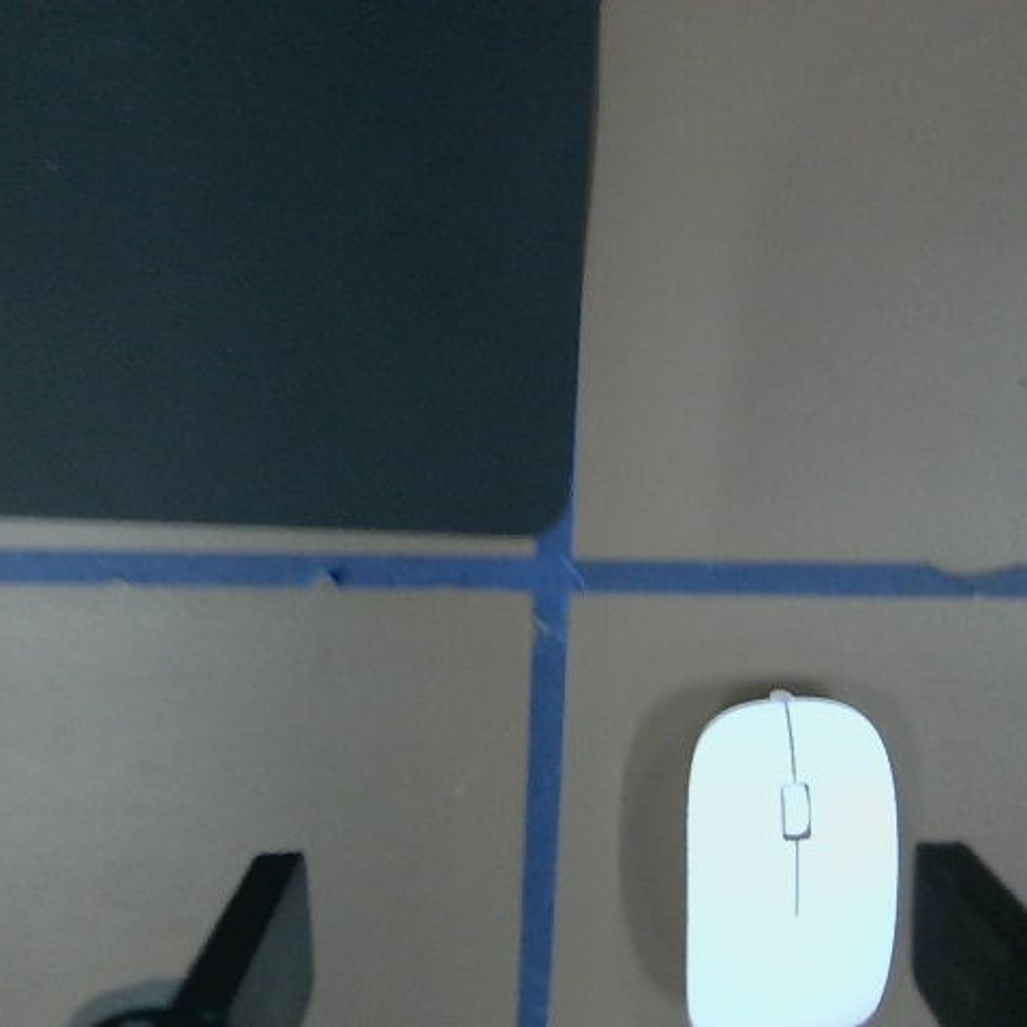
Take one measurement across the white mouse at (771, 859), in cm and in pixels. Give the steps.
Actual span ≈ 5.7 cm
Edge pixels: (687, 859), (897, 859)
Span in pixels = 897 - 687 = 210 px
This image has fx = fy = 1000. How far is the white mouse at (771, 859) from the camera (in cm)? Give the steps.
Depth = focal length * actual span / span in pixels = 1000 * 5.7 / 210 = 27.1 cm
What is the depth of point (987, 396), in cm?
26.0
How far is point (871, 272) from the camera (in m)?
0.251
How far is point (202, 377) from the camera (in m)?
0.250
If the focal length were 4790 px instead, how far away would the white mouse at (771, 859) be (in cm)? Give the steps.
Depth = focal length * actual span / span in pixels = 4790 * 5.7 / 210 = 130.0 cm
